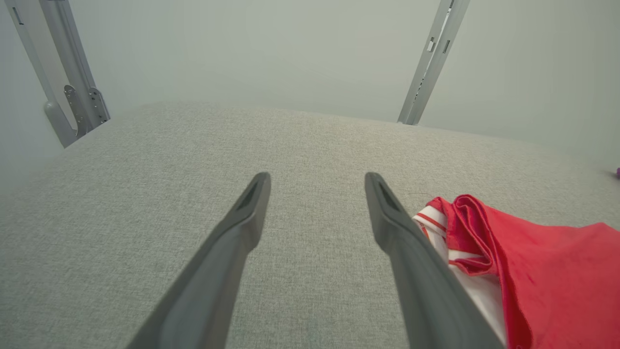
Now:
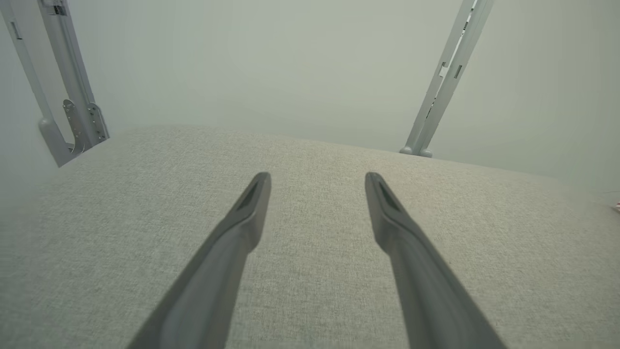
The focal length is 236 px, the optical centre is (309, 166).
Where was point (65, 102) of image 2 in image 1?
[66, 87]
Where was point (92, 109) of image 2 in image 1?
[93, 94]
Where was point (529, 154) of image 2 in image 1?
[514, 126]
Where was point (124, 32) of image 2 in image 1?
[122, 15]
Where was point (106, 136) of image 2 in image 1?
[108, 119]
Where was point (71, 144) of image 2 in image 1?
[75, 129]
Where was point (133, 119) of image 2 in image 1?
[134, 103]
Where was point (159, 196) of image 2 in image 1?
[178, 153]
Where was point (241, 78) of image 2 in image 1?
[239, 58]
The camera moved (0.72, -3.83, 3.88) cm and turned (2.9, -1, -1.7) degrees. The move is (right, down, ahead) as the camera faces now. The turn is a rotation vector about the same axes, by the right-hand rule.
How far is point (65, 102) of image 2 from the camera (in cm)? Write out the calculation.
Match in image 1: (66, 87)
Lens distortion: too large to triangulate
Depth by eye ~ 68.3 cm
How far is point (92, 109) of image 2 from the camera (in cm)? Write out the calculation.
Match in image 1: (93, 94)
Lens distortion: too large to triangulate
Depth by eye ~ 70.9 cm
